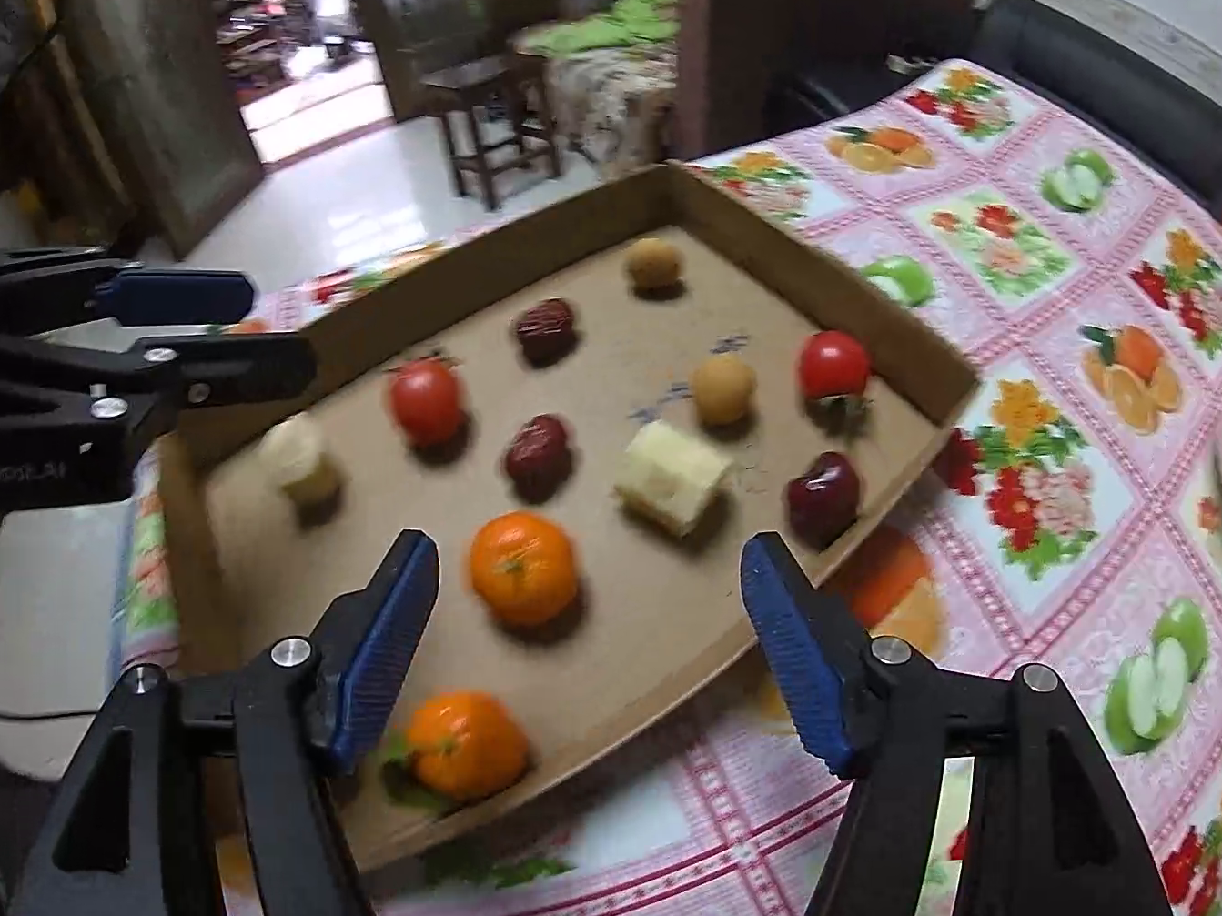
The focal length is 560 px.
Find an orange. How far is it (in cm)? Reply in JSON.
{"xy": [523, 566], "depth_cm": 15.7}
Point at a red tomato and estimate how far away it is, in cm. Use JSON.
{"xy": [427, 410], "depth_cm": 20.6}
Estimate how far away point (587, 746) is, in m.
0.13
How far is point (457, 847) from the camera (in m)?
0.13
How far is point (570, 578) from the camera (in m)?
0.16
